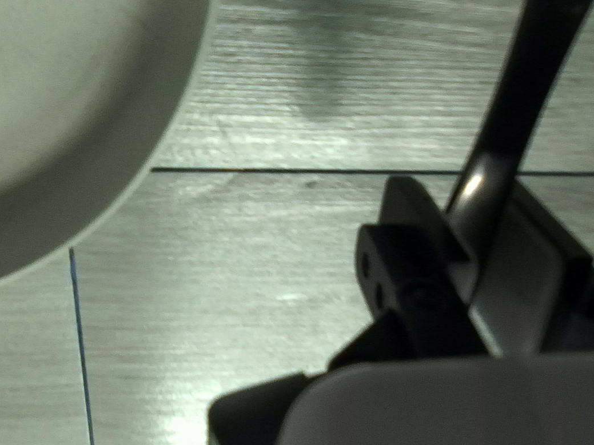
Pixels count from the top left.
Question: Estimate how far from the lens the dark metal utensil @ (542,43) is.
Answer: 11.6 cm

Question: which one is more distant the spot at (317,133) or the spot at (37,4)
Answer: the spot at (317,133)

Question: camera to the spot at (550,401) longer than camera to the spot at (500,298)?
Answer: no

Question: How far is the spot at (52,215) from me, looking through this camera?
Answer: 18.7 cm

Question: the depth at the spot at (221,21)?
Answer: 17.6 cm

Question: What's the camera depth reading for the spot at (143,66)?
Answer: 17.1 cm

